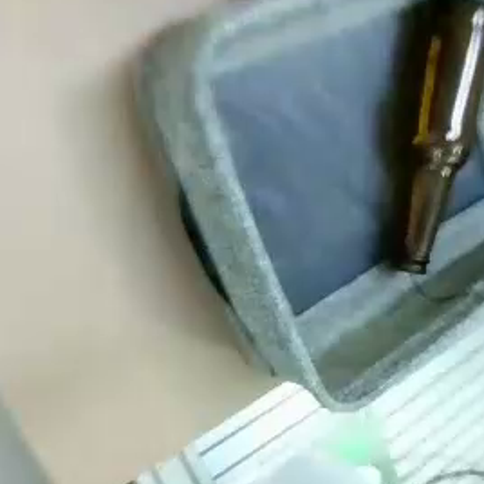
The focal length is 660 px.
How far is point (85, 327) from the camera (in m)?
0.356
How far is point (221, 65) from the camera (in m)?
0.353
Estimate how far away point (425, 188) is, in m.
0.433
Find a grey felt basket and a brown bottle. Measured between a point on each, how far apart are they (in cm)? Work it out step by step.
Grey felt basket: pixel (264, 94), depth ≈ 37.6 cm
Brown bottle: pixel (461, 22), depth ≈ 39.6 cm
Offset across the image ≈ 14.0 cm
Depth offset = 39.6 − 37.6 = 2.0 cm
Distance = √(offset across the image² + depth offset²) = √(14.0² + 2.0²) = 14.1 cm
